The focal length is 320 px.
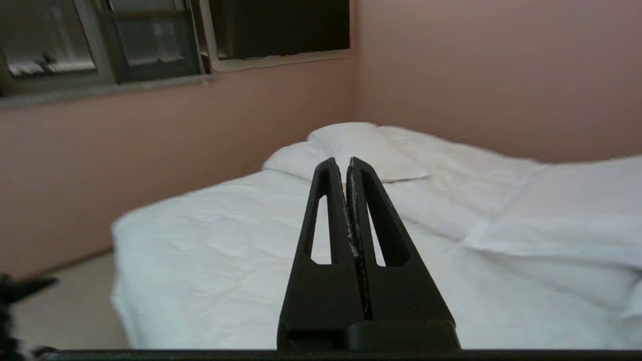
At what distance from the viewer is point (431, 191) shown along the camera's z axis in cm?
130.9

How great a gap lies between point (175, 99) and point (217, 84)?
312mm

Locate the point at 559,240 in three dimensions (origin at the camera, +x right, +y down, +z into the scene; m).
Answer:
(0.648, 0.156, 0.880)

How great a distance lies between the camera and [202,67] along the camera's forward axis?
2285mm

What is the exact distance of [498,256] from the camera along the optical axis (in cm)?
102.9

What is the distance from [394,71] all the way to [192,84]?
162.6 centimetres

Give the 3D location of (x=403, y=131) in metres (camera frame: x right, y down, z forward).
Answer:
(0.524, -0.344, 2.114)

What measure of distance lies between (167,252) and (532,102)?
7.134 ft

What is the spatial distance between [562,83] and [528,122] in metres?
0.286

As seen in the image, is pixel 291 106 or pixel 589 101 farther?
pixel 291 106

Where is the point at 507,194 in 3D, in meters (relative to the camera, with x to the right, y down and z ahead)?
(0.741, 0.041, 1.290)

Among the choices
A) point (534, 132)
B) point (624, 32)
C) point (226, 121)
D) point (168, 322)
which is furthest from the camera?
point (226, 121)

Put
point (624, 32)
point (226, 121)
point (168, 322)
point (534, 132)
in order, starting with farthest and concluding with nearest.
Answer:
point (226, 121) → point (534, 132) → point (624, 32) → point (168, 322)

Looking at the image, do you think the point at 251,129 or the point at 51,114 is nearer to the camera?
the point at 51,114

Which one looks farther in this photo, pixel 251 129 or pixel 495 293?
pixel 251 129

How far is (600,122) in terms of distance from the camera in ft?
5.789

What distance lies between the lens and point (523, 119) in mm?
2067

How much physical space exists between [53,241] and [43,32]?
1.218m

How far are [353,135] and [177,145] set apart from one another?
4.316 ft

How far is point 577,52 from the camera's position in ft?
5.746

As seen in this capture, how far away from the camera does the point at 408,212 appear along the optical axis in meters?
1.285

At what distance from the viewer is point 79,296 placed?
1.877 metres

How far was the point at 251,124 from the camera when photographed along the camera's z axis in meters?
2.599
